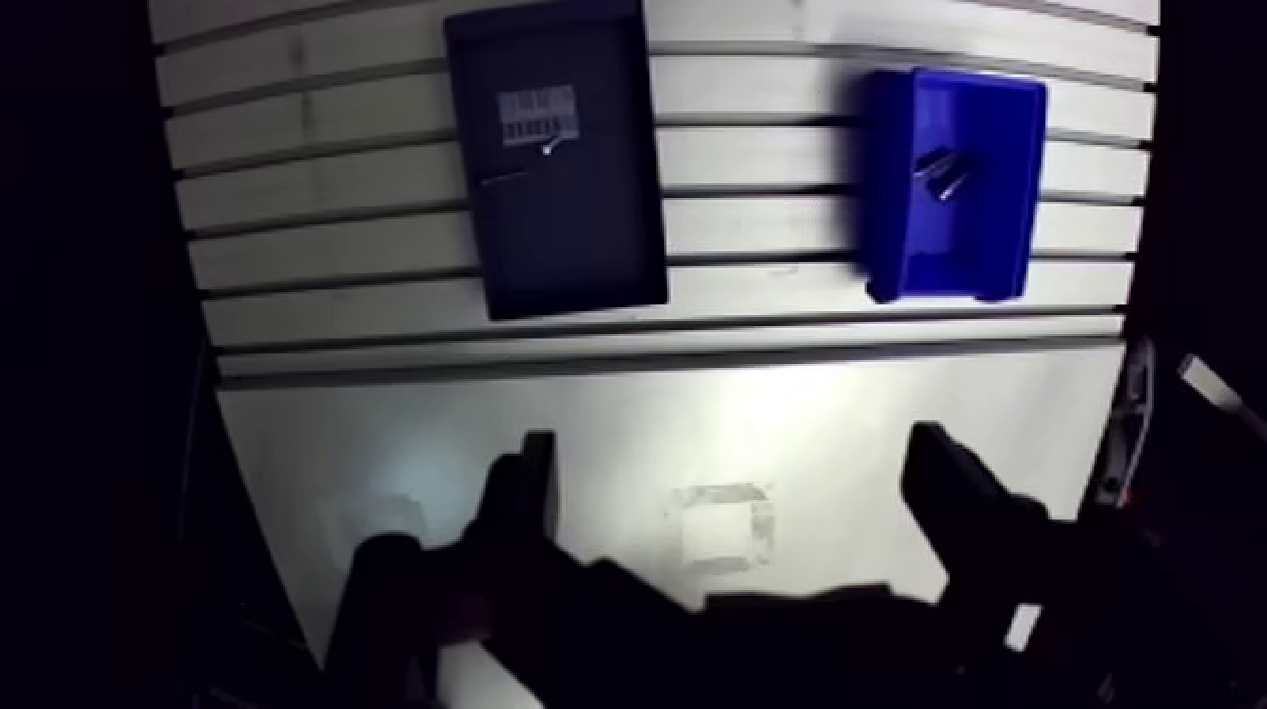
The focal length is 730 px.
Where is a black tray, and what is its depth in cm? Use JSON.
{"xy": [547, 59], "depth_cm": 44.5}
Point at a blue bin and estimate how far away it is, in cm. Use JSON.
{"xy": [943, 244], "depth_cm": 50.3}
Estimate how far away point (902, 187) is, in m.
0.427
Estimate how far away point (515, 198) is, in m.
0.485
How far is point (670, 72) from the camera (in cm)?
45.5
